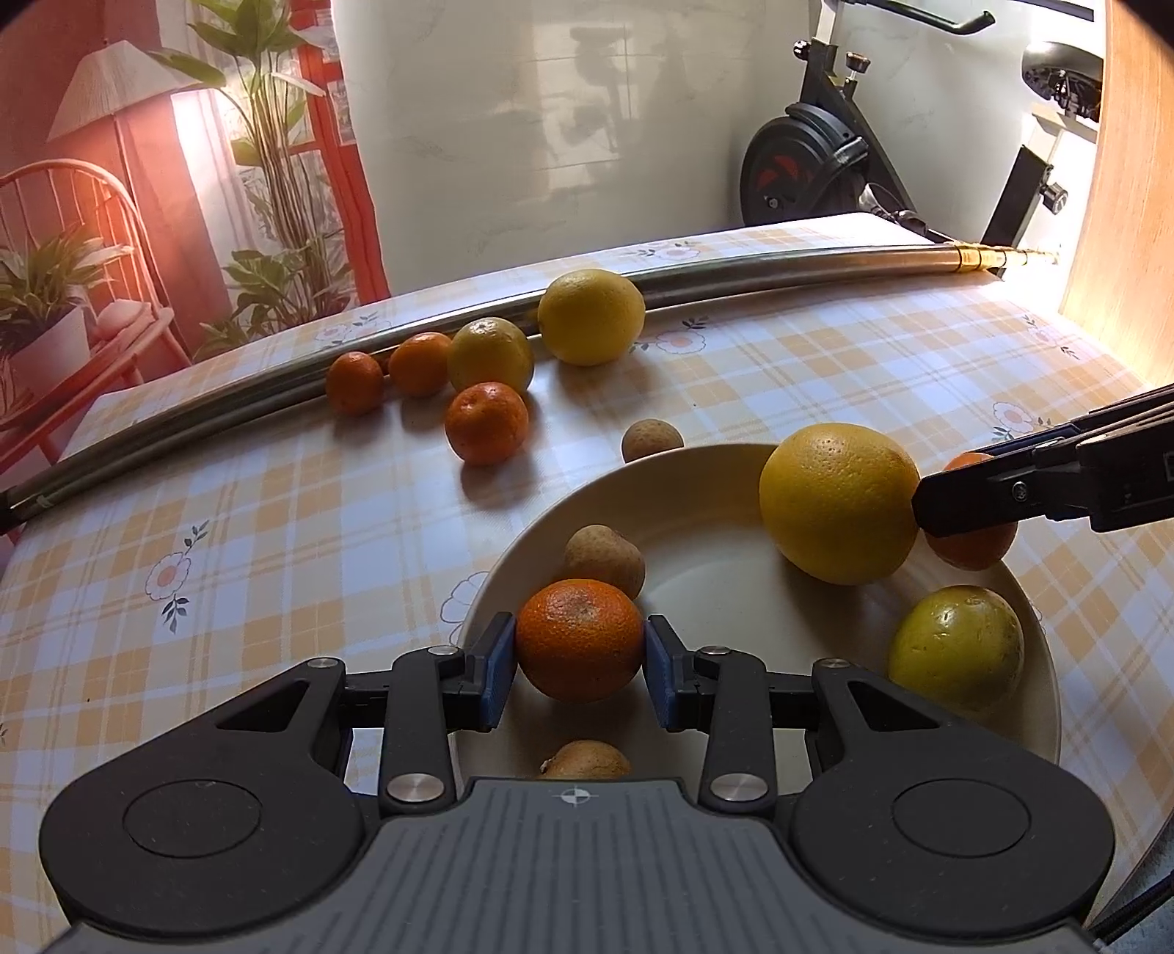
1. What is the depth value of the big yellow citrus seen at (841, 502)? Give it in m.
0.156
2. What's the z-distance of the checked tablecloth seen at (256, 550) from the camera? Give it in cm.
23.1
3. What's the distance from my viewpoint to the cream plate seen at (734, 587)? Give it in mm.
194
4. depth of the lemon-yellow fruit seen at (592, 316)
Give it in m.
0.284
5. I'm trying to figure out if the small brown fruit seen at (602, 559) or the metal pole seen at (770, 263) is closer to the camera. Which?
small brown fruit
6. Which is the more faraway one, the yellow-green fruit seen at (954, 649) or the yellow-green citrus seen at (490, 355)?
yellow-green citrus
